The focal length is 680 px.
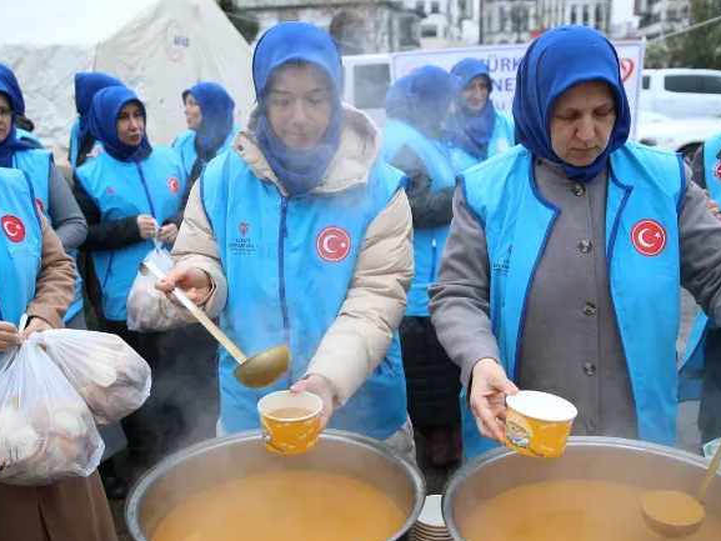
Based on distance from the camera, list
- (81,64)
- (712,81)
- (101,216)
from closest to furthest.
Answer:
1. (101,216)
2. (81,64)
3. (712,81)

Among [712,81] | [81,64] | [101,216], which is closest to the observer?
[101,216]

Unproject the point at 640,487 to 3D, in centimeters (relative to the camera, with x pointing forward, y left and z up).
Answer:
(153, -63, -49)

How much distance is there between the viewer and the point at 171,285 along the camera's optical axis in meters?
1.79

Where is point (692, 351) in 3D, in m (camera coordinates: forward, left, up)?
(2.76, -1.36, -0.33)

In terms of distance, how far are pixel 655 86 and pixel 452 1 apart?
696cm

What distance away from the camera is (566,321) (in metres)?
1.73

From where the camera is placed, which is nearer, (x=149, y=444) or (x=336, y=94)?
(x=336, y=94)

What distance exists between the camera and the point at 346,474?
5.53 ft

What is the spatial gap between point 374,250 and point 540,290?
498 millimetres

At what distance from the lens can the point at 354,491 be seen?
5.48 feet

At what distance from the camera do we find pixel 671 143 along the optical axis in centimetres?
1231

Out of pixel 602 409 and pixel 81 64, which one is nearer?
pixel 602 409

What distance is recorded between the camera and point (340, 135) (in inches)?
80.2

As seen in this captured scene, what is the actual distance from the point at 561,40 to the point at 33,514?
2.20 m

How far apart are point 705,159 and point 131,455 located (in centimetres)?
347

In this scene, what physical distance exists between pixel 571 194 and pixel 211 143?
371 centimetres

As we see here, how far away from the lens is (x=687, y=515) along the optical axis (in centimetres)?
134

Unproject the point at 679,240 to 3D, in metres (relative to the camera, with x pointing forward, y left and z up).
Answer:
(1.78, -0.84, 0.08)

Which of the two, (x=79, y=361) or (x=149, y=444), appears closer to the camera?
(x=79, y=361)

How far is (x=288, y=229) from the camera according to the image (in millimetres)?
1974

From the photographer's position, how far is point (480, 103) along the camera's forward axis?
4583 mm

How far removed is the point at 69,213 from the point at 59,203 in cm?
7
